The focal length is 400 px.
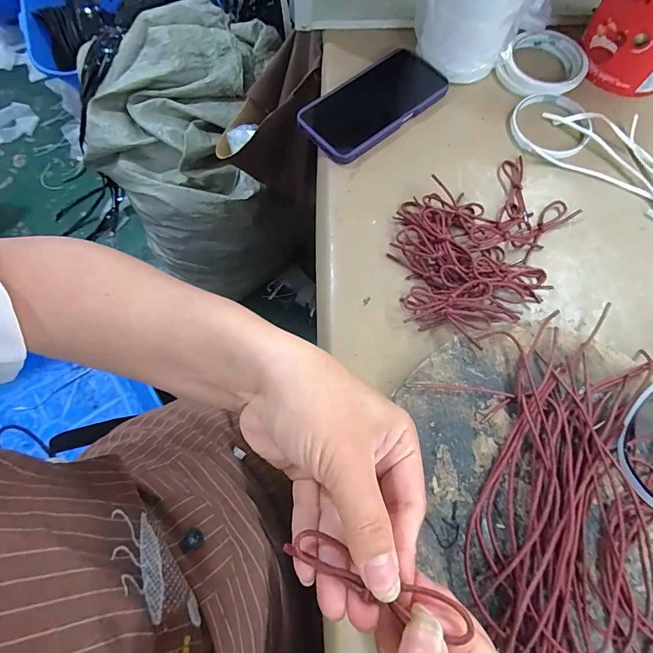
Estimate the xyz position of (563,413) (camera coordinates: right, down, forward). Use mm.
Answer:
(183, 67, 306)

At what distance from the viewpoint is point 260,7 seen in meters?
1.157

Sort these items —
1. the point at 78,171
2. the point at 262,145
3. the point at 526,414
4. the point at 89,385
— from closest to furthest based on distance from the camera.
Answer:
1. the point at 526,414
2. the point at 262,145
3. the point at 89,385
4. the point at 78,171

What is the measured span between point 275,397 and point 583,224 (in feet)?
1.182

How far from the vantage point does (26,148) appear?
113.6cm

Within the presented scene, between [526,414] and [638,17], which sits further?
[638,17]

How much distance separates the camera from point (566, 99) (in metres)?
0.421

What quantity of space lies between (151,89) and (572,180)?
72.5cm

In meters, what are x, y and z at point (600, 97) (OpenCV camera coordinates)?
(0.291, -0.243, 0.421)

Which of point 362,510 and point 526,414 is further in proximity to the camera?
point 526,414

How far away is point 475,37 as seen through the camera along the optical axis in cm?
39.4

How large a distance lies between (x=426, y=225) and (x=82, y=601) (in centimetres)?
35.6

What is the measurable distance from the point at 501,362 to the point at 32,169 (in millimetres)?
1323

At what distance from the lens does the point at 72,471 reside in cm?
26.0

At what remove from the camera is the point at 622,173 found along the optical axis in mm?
399

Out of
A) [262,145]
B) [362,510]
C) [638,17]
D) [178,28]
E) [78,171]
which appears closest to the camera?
[362,510]

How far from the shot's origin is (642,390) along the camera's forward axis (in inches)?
12.28

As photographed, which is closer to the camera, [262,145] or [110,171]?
[262,145]

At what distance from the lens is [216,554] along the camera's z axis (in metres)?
0.309

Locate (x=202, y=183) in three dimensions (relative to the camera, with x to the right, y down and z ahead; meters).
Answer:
(-0.231, -0.267, 0.738)

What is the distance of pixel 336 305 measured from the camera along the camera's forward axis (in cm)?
36.1

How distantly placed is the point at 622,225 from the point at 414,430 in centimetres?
33.7

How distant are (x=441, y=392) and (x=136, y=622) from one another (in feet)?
0.818
